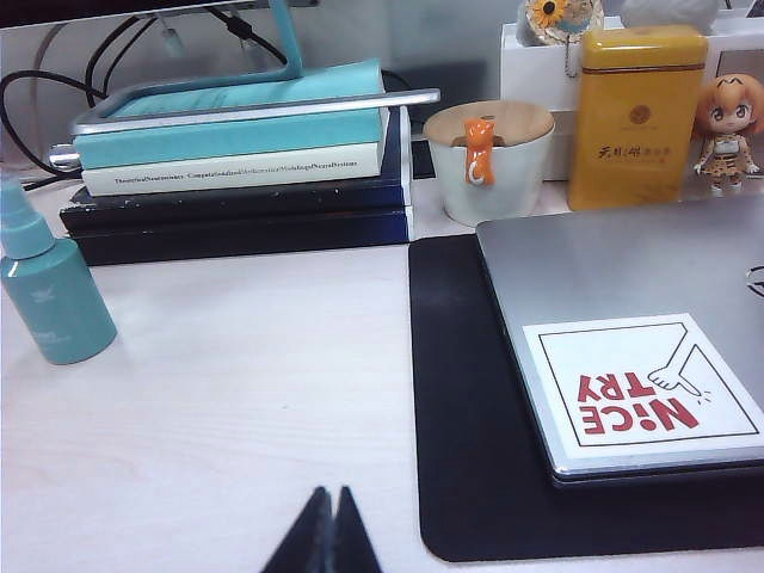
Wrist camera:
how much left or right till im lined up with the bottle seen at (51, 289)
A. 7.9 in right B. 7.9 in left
B
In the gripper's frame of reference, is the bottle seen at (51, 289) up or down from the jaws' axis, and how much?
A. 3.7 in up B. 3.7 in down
B
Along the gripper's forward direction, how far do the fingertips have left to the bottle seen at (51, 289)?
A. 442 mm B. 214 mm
B
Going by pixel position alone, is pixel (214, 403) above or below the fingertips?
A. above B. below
A
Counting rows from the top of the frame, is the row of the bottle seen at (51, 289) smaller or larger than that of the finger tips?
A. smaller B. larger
A
